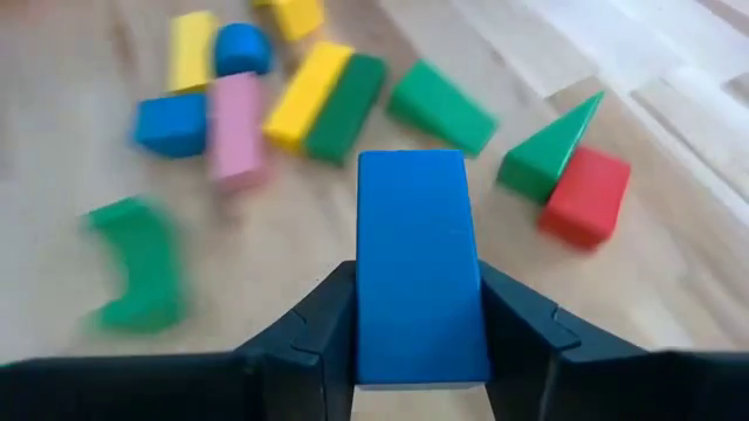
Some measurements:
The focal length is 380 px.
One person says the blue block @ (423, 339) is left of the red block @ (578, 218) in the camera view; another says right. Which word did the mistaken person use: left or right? right
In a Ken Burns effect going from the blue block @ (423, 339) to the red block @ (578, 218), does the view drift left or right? right
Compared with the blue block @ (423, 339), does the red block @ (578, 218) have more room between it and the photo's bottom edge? yes
